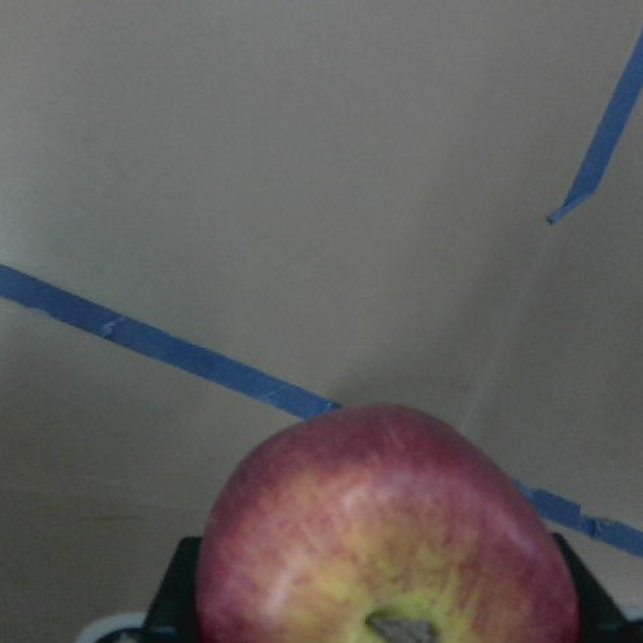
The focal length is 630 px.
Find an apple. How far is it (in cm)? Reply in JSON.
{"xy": [364, 534], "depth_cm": 12.3}
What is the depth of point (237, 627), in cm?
11.8
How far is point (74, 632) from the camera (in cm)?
22.2
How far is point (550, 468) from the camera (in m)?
0.25
